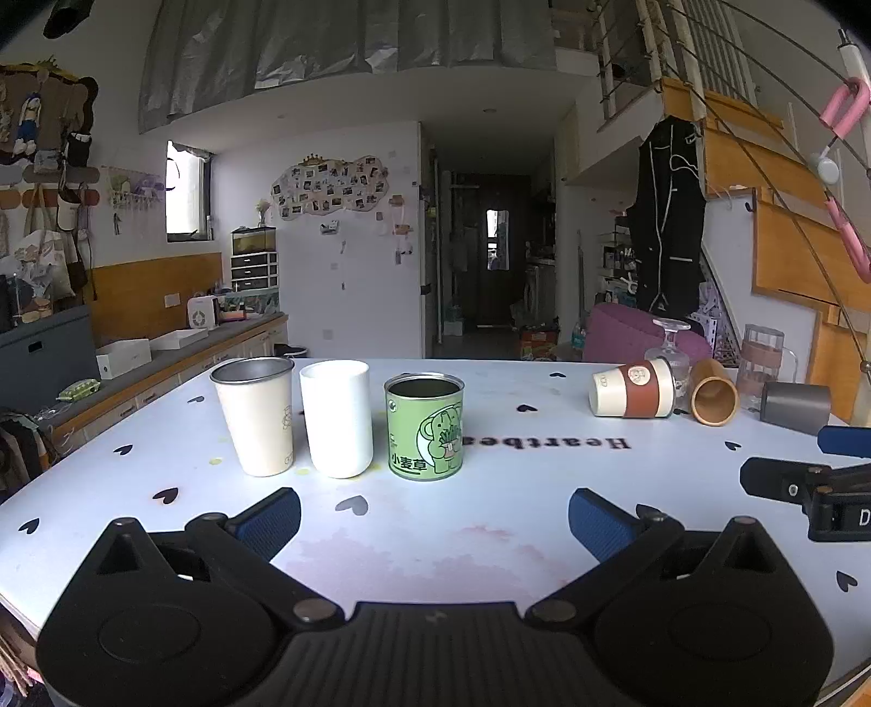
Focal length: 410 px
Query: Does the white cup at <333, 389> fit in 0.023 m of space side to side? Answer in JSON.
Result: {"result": false}
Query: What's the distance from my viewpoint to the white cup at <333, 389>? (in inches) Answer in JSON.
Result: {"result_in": 12.5}
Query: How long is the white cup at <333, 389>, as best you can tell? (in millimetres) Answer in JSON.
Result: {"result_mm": 105}
